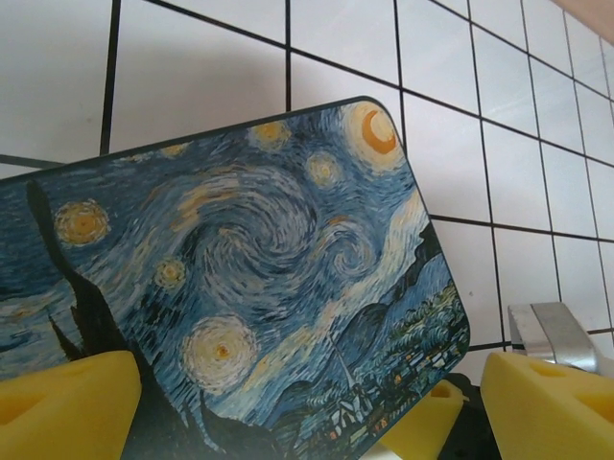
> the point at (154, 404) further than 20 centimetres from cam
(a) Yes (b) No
b
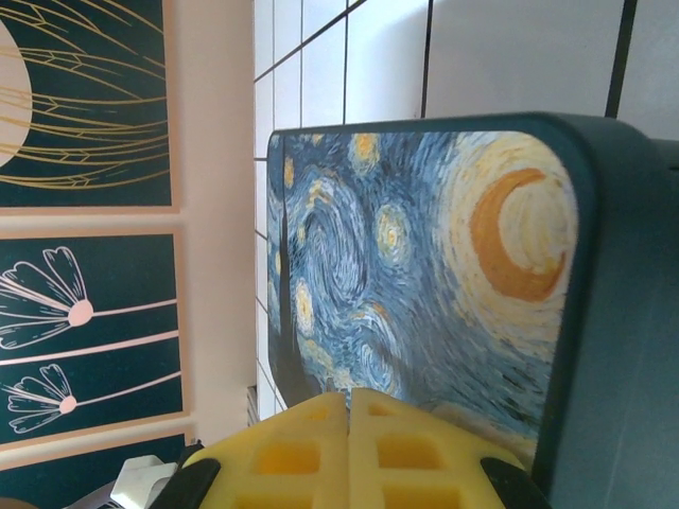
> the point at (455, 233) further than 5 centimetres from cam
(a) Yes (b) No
a
